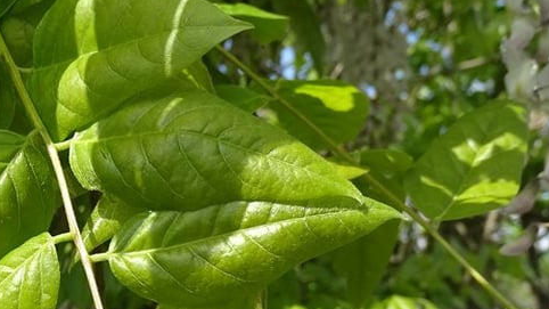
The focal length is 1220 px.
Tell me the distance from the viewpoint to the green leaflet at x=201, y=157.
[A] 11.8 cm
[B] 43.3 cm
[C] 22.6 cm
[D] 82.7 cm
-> C
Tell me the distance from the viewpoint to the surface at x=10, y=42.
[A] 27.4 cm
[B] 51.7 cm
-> A
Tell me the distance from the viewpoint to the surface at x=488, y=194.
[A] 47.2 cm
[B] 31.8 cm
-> B
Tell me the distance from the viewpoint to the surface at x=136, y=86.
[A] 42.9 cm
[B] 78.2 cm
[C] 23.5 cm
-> C
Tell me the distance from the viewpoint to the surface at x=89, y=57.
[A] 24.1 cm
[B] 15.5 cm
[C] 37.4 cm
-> A
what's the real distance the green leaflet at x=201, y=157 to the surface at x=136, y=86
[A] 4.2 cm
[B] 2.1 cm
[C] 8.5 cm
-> B
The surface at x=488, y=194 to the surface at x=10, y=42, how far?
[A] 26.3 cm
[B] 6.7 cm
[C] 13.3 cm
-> C
